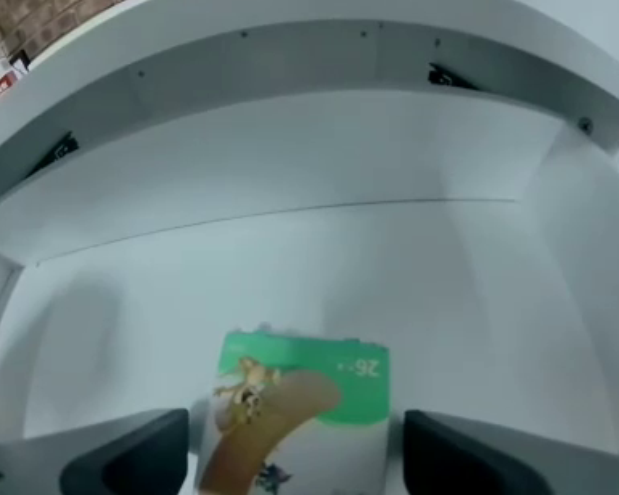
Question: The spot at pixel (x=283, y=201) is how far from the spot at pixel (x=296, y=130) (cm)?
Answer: 5.0 centimeters

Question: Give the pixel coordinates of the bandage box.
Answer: (x=288, y=431)

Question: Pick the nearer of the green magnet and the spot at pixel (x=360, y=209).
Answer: I can't find the green magnet in this picture.

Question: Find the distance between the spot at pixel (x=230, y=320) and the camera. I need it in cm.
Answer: 12.2 centimeters

